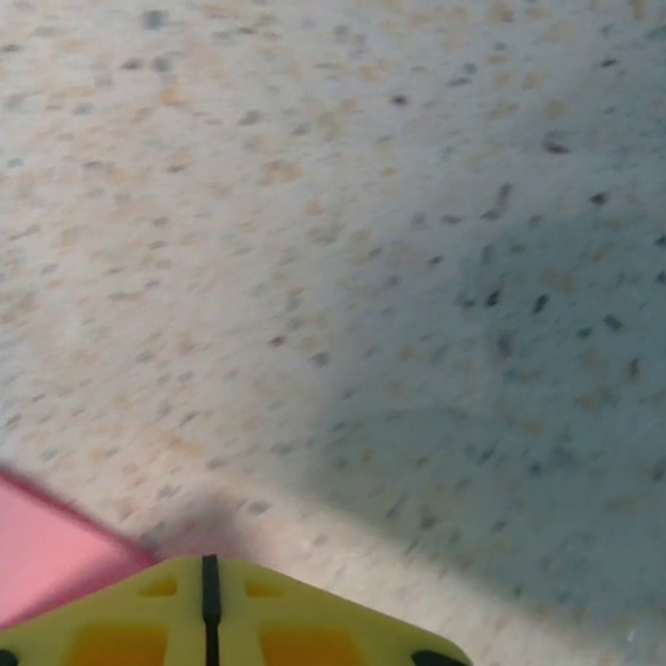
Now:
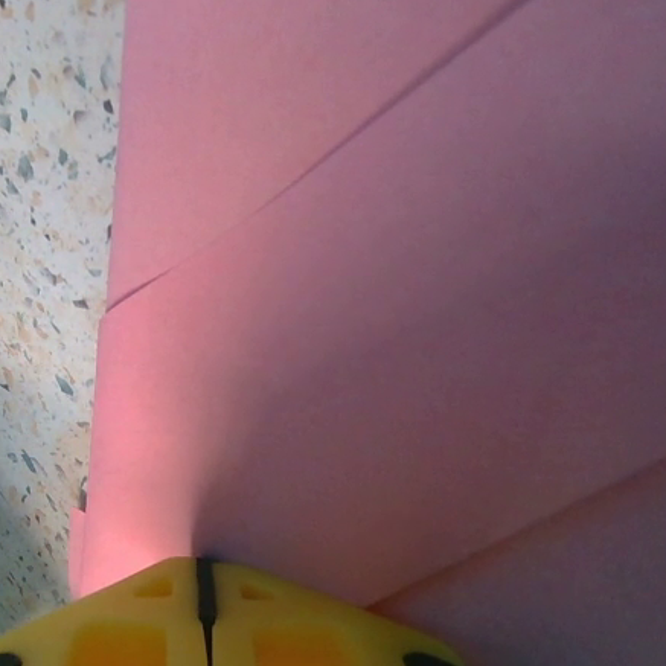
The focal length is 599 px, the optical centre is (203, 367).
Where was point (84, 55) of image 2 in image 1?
out of view
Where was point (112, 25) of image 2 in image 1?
out of view
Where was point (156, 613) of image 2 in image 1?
on the gripper
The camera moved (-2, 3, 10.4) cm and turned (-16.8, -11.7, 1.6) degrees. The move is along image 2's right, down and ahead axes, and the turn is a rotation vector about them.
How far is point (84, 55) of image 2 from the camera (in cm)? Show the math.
Match in image 1: out of view, so can't triangulate
Depth by eye ≈ 7.2 cm
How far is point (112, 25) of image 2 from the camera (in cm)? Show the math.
Match in image 1: out of view, so can't triangulate
Depth by eye ≈ 6.7 cm
